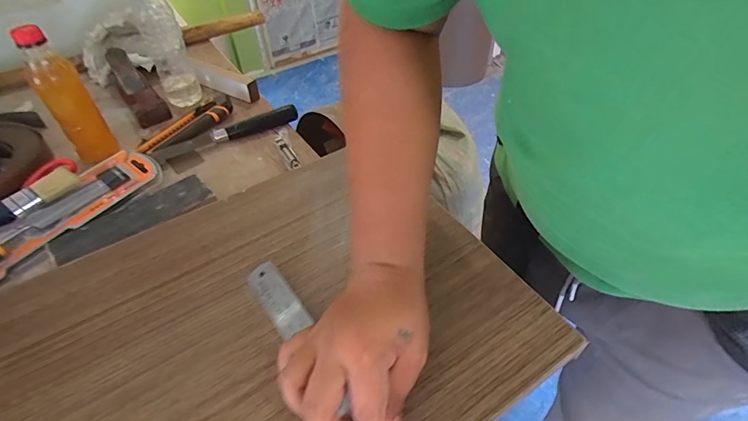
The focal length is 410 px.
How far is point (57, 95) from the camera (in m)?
0.509
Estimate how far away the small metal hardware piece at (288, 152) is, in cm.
55.3
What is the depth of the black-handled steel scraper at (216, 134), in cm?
59.6
